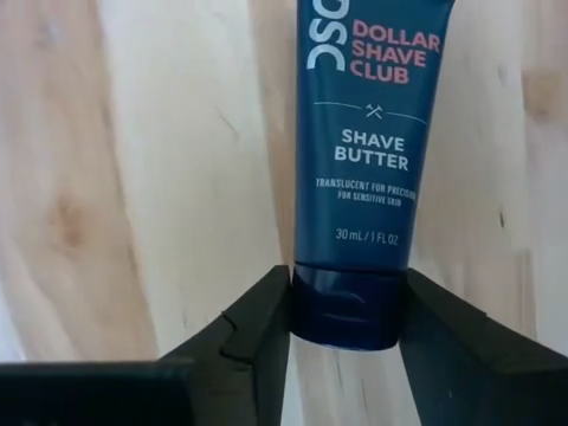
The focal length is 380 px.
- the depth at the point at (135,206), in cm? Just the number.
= 13.9
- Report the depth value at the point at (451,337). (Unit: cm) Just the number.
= 6.7
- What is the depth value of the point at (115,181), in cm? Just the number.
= 13.8
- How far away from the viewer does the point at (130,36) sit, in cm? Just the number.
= 13.5
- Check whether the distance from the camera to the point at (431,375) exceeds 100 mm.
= no
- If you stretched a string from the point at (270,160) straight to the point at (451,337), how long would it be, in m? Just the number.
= 0.093
